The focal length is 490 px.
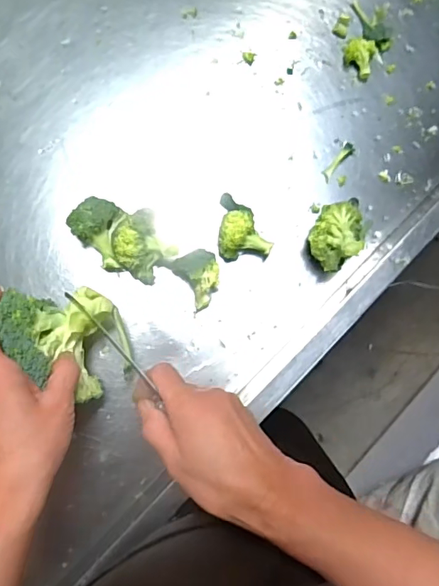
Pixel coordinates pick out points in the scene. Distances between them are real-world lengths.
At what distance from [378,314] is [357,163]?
0.856 m

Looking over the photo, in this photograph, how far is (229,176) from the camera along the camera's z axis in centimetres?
49.2

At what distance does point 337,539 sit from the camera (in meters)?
0.307

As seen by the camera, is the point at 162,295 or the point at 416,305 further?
the point at 416,305

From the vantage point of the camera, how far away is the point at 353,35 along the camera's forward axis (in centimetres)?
50.9

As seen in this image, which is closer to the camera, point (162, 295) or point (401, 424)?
point (162, 295)

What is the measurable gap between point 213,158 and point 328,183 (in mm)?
119

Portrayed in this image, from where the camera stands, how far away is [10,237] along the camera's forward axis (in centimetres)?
46.7

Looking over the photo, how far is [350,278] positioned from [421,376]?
0.897 meters

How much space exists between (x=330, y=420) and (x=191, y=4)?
103.0cm

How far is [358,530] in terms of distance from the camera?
0.309 metres

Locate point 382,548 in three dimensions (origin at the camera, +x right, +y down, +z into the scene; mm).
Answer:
(99, 155, 302)

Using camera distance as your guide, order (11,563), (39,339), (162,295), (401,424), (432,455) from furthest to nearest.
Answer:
(401,424) → (432,455) → (162,295) → (39,339) → (11,563)

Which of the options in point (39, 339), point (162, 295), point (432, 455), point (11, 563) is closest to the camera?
point (11, 563)

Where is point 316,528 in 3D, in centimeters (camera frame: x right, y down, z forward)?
(6.1, 14.8, 31.1)

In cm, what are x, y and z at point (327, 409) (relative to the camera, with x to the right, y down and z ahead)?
(27.9, 30.0, 127.4)

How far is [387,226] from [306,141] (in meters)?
0.119

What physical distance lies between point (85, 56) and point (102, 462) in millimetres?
398

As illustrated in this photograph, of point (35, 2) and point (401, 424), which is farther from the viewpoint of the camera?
point (401, 424)

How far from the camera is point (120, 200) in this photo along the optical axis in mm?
478

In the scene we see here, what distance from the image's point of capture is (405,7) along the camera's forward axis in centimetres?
52.3

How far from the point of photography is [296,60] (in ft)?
1.649

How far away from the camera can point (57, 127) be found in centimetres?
48.3
